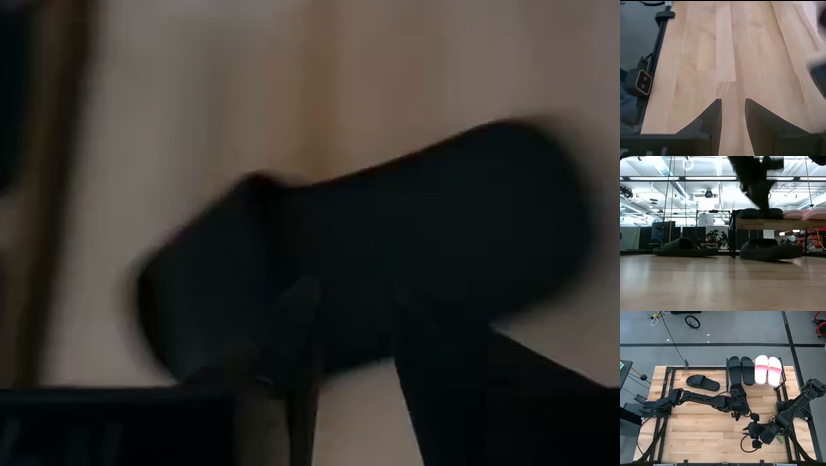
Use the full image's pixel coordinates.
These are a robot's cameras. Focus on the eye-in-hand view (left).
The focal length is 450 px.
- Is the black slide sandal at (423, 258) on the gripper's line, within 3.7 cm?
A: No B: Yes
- A
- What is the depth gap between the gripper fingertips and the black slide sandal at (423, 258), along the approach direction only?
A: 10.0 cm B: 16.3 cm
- A
